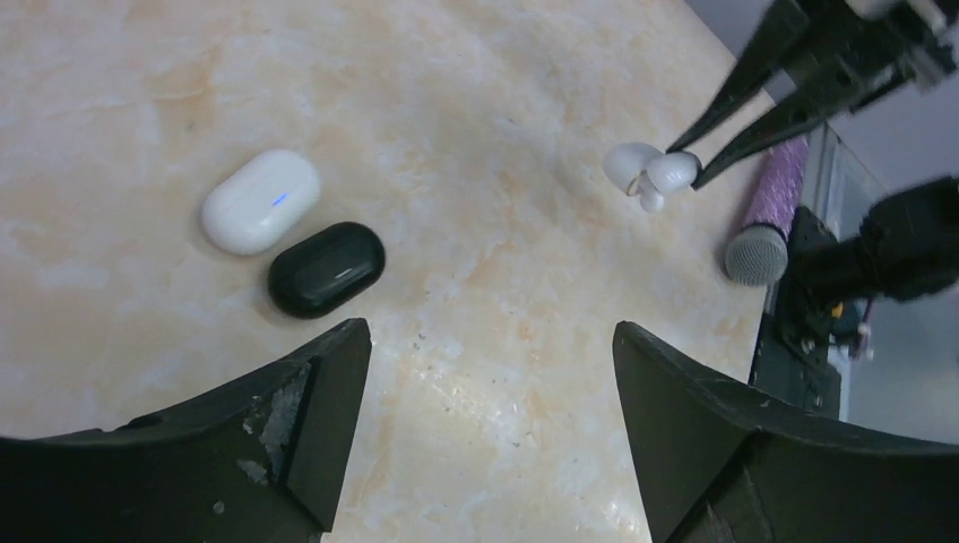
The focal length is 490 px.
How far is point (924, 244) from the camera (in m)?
0.395
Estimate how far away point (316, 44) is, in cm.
32.2
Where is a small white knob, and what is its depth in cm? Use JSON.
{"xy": [671, 170], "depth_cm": 28.9}
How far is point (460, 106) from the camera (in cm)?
36.6
